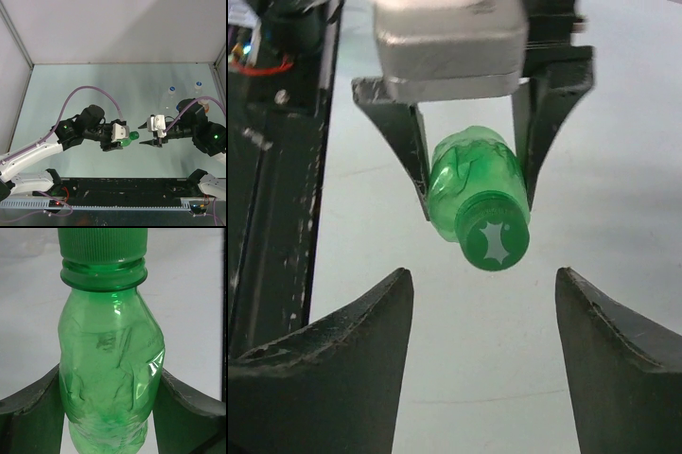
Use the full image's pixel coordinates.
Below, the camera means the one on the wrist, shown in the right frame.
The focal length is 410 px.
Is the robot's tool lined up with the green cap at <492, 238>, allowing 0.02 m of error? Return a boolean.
True
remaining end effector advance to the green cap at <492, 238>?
Roughly 0.02 m.
